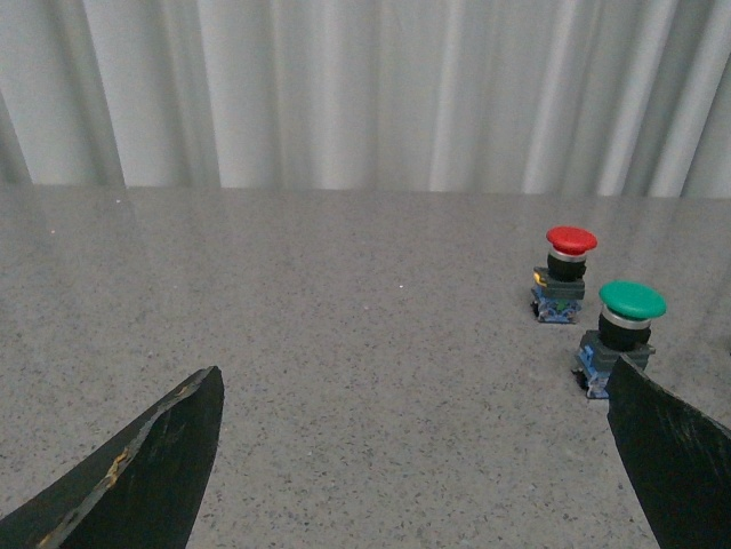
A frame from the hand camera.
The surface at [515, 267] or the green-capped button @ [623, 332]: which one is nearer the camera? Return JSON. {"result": "green-capped button @ [623, 332]"}
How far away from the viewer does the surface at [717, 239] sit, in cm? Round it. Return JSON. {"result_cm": 54}
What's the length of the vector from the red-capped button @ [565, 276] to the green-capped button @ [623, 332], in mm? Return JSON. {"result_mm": 91}
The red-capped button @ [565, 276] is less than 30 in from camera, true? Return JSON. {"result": true}
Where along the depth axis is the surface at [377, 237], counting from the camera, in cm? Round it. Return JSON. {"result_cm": 54}
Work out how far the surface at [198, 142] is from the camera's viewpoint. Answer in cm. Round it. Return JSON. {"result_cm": 69}
